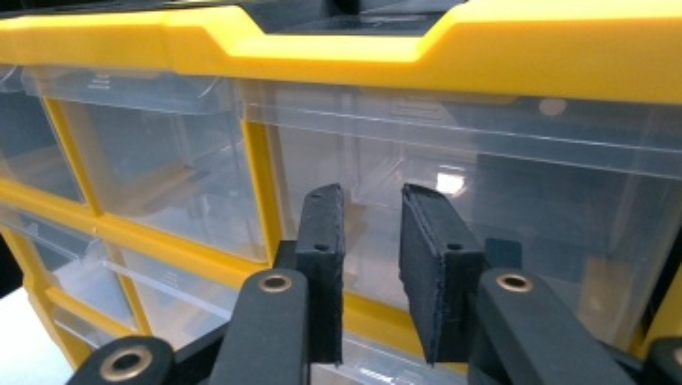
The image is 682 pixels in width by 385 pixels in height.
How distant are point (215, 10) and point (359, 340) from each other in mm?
120

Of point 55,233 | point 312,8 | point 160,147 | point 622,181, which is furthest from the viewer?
point 55,233

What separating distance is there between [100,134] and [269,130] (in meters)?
0.100

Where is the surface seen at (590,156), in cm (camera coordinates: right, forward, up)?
(5.1, 8.3, 0.7)

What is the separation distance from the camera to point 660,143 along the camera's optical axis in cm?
7.7

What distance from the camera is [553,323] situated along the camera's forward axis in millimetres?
60

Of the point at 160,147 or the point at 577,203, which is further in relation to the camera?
the point at 160,147

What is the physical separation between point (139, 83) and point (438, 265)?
0.394ft

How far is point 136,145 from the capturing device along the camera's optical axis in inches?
6.99

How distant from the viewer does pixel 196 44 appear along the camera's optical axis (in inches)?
4.56

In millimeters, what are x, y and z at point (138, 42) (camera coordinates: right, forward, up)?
(-66, 132, 49)

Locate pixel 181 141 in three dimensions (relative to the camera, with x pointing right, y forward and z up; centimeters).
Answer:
(-6.3, 16.1, 2.0)

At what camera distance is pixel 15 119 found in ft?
0.736

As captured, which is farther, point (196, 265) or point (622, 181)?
point (196, 265)

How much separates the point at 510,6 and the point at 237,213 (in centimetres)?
12.1

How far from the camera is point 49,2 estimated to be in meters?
1.186

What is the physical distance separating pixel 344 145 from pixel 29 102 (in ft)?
0.635

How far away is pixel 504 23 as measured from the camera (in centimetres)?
7.7

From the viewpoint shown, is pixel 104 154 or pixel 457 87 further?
pixel 104 154

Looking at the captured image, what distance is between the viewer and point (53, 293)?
311 mm

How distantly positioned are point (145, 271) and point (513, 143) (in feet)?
0.614

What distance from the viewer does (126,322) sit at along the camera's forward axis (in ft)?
0.885

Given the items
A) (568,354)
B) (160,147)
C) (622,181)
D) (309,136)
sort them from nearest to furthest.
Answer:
(568,354)
(622,181)
(309,136)
(160,147)
